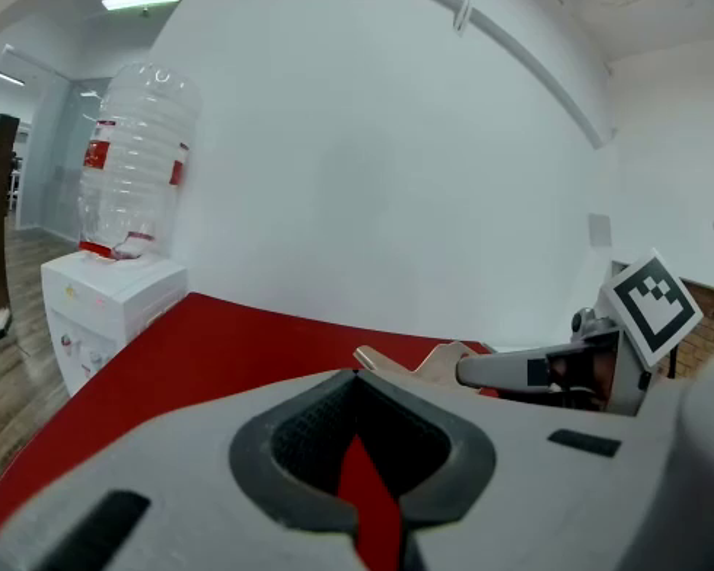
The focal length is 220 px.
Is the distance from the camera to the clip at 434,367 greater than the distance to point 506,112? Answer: no
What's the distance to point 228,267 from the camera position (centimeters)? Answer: 60.7 cm
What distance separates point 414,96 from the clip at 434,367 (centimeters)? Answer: 79.4 cm
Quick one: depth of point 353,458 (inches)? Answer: 12.0 in
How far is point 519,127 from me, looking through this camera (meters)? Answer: 0.667 m
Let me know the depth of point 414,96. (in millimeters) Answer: 560 mm
